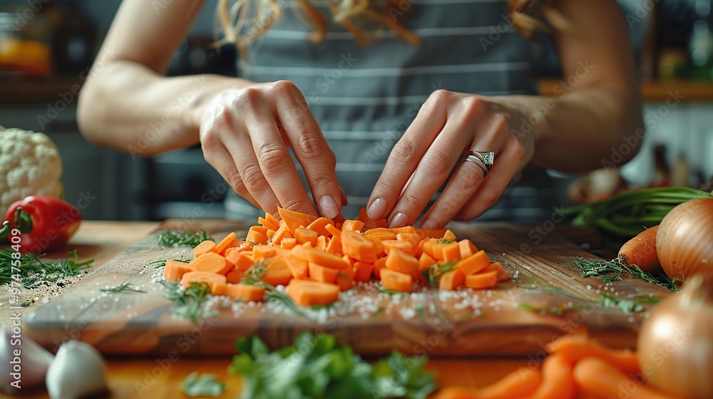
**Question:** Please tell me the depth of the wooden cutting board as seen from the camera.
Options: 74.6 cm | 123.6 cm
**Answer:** 74.6 cm

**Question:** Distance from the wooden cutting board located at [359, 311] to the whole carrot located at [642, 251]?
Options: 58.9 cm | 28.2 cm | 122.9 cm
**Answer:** 28.2 cm

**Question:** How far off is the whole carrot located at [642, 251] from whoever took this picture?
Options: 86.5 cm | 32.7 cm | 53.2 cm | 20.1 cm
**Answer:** 86.5 cm

